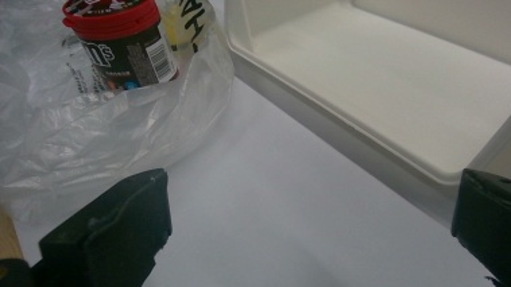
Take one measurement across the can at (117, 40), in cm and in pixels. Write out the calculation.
True size ~ 5.9 cm
Opposite edges: (84, 47), (163, 31)
Size in the image = sqrt((163 - 84)**2 + (47 - 31)**2) = 81 px
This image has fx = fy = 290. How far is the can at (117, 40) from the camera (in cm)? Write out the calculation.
Distance = focal length * true size / size in the image = 290 * 5.9 / 81 = 21.1 cm
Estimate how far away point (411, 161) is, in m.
0.19
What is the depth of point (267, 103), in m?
0.25
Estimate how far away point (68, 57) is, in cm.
29.8
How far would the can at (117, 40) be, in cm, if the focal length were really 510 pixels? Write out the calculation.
Distance = focal length * true size / size in the image = 510 * 5.9 / 81 = 37.1 cm
